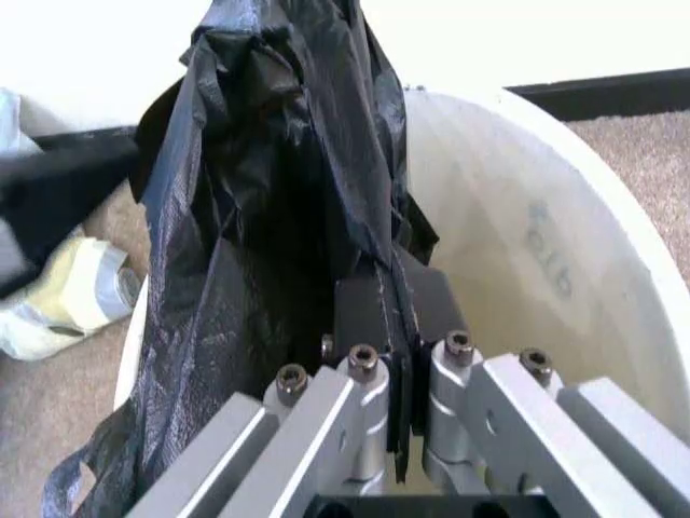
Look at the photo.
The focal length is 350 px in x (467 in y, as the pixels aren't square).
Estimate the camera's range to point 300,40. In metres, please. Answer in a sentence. Measured from the camera, point 300,40 is 0.144 metres away.
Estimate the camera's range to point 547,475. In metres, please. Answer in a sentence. Measured from the camera, point 547,475 is 0.063 metres away.
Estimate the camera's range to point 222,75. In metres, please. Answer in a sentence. Measured from the camera, point 222,75 is 0.147 metres away.
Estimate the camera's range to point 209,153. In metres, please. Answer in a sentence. Measured from the camera, point 209,153 is 0.146 metres away.
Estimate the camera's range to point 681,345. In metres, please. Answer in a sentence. Measured from the camera, point 681,345 is 0.138 metres away.
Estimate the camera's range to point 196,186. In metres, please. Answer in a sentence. Measured from the camera, point 196,186 is 0.144 metres away.
